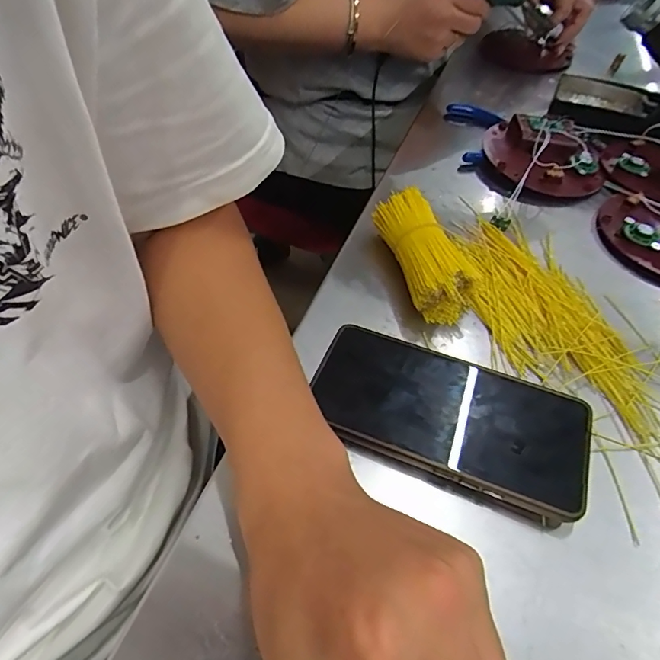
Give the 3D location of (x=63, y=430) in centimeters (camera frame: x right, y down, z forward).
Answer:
(-12.2, 4.6, 21.6)

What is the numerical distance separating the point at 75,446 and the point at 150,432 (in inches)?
3.37

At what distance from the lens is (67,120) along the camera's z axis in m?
0.18

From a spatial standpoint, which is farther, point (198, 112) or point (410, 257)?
point (410, 257)

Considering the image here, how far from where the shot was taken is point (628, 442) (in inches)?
11.29

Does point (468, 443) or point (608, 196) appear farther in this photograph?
point (608, 196)

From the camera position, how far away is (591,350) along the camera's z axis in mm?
315

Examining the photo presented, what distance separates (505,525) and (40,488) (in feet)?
0.78

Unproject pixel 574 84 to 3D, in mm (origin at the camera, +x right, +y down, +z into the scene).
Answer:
(281, -283, 541)

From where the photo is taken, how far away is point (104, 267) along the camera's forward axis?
0.783 ft

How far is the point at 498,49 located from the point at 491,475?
0.63 metres

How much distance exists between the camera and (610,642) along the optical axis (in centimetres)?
22.3

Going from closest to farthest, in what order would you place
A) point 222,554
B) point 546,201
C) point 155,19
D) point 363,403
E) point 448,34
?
point 155,19 < point 363,403 < point 546,201 < point 222,554 < point 448,34

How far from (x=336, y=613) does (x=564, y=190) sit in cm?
41.4

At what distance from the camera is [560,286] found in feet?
1.16

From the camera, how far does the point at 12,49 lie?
159mm

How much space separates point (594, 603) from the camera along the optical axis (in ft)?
0.77

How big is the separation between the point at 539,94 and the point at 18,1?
0.57 m

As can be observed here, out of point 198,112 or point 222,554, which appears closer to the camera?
point 198,112

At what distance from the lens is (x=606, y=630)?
0.23 metres

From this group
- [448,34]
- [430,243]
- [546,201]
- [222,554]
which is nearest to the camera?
[430,243]

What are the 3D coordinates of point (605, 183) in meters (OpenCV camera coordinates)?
(0.261, -0.139, 0.444)

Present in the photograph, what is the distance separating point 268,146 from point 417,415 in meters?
0.19
